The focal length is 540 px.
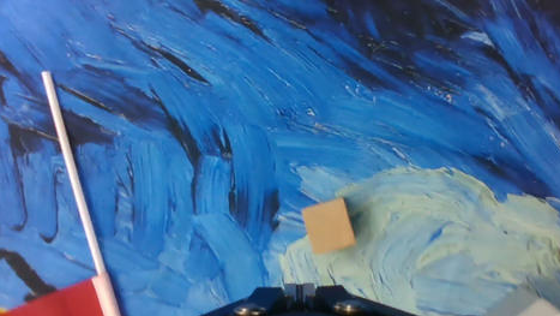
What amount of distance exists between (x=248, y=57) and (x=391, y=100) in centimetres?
10.5

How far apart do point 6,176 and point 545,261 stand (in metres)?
0.381

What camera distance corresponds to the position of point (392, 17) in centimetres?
37.3

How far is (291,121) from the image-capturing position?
380 millimetres

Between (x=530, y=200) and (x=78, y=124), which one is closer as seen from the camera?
(x=530, y=200)

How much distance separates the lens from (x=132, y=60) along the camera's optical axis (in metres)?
0.394

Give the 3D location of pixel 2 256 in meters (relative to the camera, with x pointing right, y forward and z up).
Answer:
(-0.197, 0.402, -0.070)

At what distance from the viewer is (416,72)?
0.371 metres

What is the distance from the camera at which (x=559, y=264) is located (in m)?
0.358

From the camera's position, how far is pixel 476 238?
36.4cm

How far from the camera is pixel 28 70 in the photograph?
0.402 m

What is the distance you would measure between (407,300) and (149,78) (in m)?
0.238

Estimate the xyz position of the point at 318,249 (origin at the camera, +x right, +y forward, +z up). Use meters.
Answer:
(0.026, 0.361, -0.061)

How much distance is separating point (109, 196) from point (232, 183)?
0.291ft

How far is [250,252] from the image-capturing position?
0.382 meters

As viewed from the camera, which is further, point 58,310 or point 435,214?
point 58,310

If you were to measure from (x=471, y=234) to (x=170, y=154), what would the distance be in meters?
0.217

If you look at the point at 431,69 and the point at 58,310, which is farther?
the point at 58,310

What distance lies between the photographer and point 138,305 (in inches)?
15.38

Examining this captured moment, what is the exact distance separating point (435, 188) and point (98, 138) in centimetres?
24.0

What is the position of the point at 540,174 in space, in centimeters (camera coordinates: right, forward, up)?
(17.6, 36.0, -1.1)
